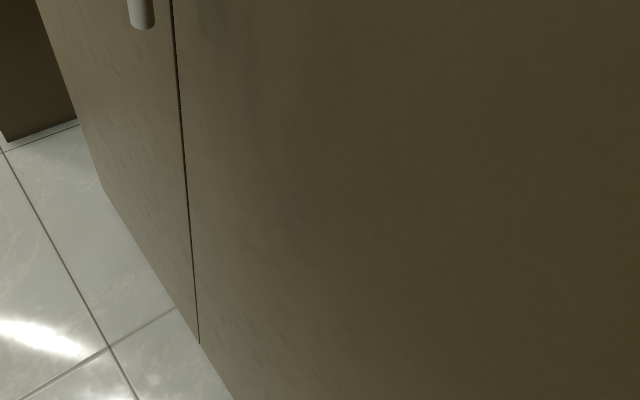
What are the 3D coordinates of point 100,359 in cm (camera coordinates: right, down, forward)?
(-47.0, 34.2, 102.0)

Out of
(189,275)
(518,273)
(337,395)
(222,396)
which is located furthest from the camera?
(222,396)

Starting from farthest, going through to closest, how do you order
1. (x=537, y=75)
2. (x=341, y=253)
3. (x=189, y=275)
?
(x=189, y=275) → (x=341, y=253) → (x=537, y=75)

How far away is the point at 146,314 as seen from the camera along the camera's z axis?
1087mm

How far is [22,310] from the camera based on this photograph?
1.042 meters

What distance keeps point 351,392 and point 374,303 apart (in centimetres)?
13.3

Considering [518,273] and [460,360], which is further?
[460,360]

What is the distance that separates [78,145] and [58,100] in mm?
124

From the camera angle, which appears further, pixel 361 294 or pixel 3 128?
pixel 3 128

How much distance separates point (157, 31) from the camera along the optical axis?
347 mm

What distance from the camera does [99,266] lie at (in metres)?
1.124

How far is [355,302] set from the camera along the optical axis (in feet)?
0.933

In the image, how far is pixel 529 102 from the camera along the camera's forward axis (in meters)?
0.133

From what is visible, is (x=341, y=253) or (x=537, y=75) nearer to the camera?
(x=537, y=75)

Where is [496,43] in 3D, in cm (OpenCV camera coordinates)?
(4.9, -4.4, 13.3)

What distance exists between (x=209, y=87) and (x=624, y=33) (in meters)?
0.255

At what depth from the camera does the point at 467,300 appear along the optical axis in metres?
0.196

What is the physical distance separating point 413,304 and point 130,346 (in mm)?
973

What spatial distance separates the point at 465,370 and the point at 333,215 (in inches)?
3.92

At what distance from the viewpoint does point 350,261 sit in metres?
0.265

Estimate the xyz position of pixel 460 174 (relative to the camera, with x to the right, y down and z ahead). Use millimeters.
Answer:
(49, -9, 167)

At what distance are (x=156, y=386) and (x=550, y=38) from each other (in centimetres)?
107.4

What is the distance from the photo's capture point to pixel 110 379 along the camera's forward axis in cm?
100.4
